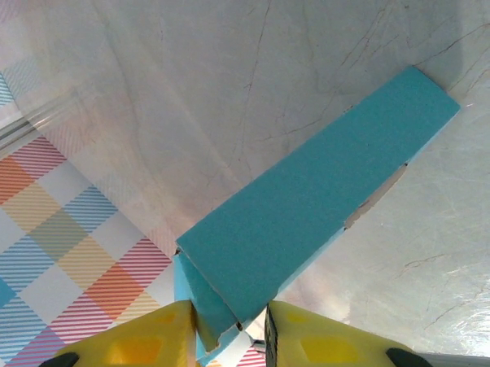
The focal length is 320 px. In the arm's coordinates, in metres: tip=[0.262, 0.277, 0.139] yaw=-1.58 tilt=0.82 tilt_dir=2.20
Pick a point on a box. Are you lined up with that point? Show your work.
Box: at (311, 215)
Going straight down, the gripper lands at: (230, 317)
Offset right in the image ≈ 0.002 m
Offset up in the image ≈ 0.015 m
Image right, in the arm's axes = (cos(yaw), sin(yaw)) = (cos(-1.58), sin(-1.58)) = (-0.009, -1.000)
Image up, in the arm's axes = (-sin(yaw), cos(yaw)) = (1.000, -0.009)
Move = offset right · image right + offset up · image up = 0.002 · (-0.009, -1.000) + 0.015 · (1.000, -0.009) = (0.015, -0.002) m
New position = tip + move = (0.262, 0.277) + (0.015, -0.002) = (0.277, 0.275) m
Distance to move = √(0.015² + (-0.002)²) = 0.015 m
Lined up (within 0.02 m)? 0.015 < 0.02, so yes
